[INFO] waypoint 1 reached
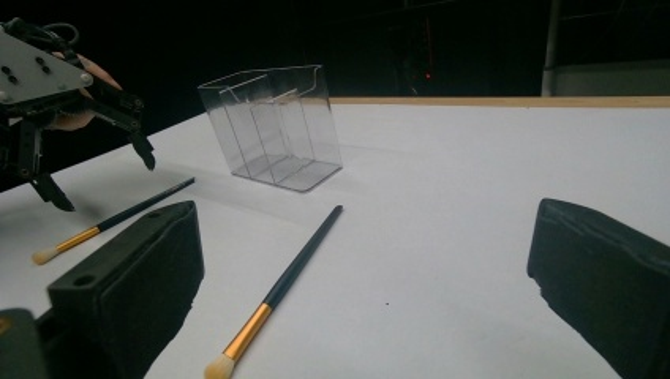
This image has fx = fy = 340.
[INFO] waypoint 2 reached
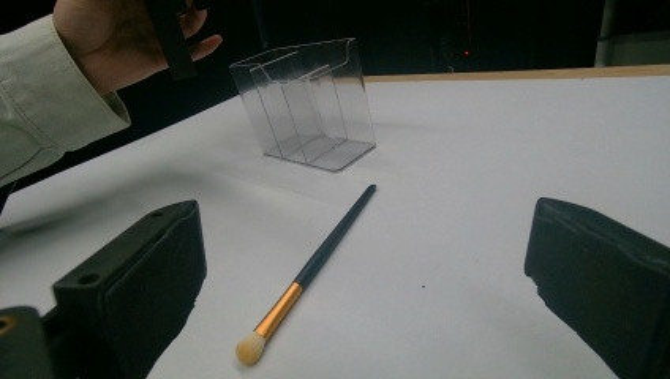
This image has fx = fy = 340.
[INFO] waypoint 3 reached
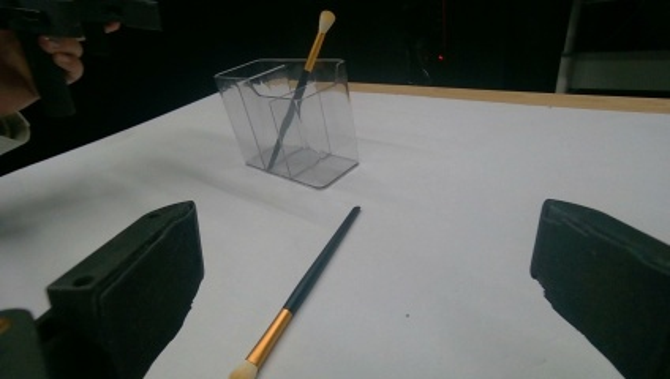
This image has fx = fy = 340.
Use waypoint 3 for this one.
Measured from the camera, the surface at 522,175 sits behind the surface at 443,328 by 10.4 centimetres.
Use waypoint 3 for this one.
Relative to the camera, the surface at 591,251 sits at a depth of 6.9 centimetres.
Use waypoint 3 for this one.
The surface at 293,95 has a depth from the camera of 31.7 centimetres.
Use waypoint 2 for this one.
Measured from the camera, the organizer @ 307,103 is 28.3 centimetres away.
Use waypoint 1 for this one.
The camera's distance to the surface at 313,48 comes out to 154.2 centimetres.
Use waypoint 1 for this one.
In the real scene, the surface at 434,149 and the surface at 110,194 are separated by 38.0 centimetres, point to point.
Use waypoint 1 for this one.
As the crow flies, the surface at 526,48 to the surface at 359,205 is 157.0 centimetres.
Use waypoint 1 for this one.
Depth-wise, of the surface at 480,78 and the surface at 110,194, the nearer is the surface at 110,194.
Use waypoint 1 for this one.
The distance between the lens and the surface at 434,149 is 34.7 centimetres.
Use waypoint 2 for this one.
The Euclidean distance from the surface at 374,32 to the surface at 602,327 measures 170.0 centimetres.
